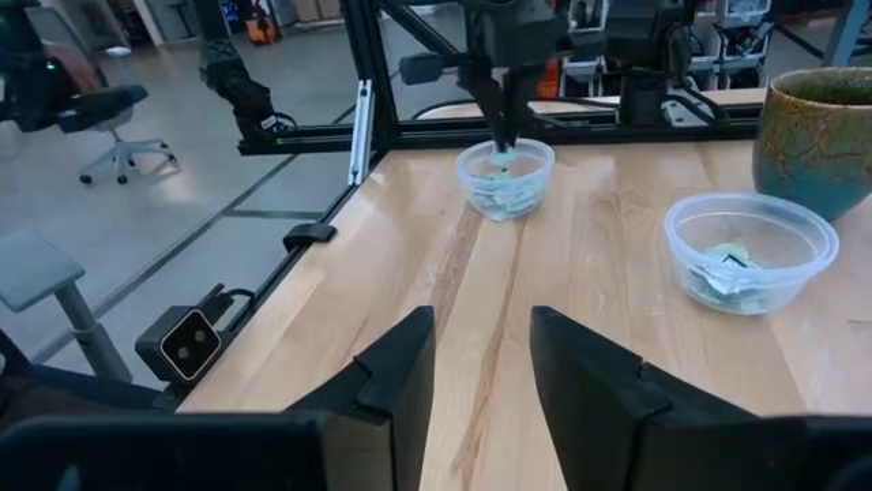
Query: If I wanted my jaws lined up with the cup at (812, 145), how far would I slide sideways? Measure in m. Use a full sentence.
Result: Measured sideways from the fingers, the position of the cup at (812, 145) is 0.282 m to the right.
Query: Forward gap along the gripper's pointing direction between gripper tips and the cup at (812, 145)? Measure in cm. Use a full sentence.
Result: The approach depth from the fingertips to the cup at (812, 145) is about 25.3 cm.
